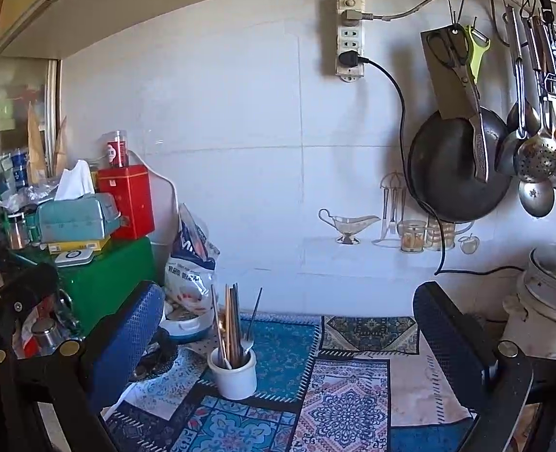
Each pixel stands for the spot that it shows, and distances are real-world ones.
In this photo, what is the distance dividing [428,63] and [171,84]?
1.944 ft

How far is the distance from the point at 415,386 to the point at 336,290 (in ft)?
0.97

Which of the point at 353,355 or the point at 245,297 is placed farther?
the point at 245,297

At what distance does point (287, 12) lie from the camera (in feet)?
1.73

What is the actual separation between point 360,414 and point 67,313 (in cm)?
64.6

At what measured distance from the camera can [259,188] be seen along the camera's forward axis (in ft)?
2.20

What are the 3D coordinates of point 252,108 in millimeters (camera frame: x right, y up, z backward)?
(-57, 256, -619)

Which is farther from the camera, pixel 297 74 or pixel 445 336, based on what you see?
pixel 297 74

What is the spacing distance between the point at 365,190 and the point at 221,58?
44.3 centimetres

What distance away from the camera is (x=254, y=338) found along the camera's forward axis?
72.5cm

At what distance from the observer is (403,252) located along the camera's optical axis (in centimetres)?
61.7

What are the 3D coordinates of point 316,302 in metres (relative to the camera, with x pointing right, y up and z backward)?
(0.093, -0.188, -0.716)

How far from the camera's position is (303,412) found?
1.615ft

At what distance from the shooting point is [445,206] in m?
0.50

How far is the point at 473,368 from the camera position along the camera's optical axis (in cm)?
6.7

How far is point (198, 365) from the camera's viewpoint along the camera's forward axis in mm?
624

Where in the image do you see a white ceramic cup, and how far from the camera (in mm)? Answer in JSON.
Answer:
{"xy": [234, 375], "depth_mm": 501}

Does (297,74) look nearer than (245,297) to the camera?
Yes

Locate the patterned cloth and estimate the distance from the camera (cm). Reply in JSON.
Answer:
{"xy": [343, 409], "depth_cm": 49.0}
